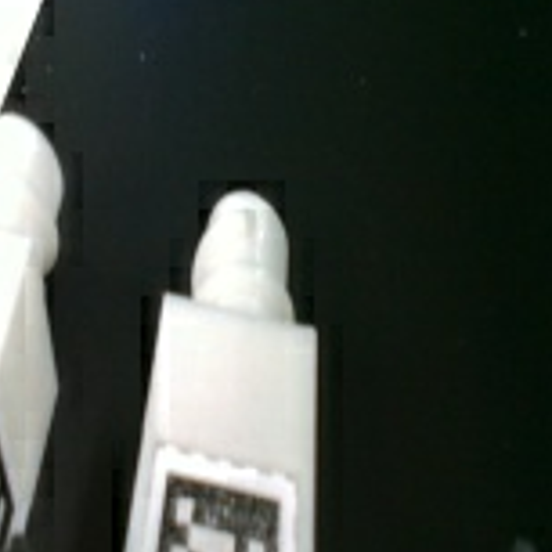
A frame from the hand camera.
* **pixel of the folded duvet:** Not in this picture.
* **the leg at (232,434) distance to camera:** 3.9 inches.
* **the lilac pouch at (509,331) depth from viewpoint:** No lilac pouch in this image.
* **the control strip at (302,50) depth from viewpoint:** Control strip not found.
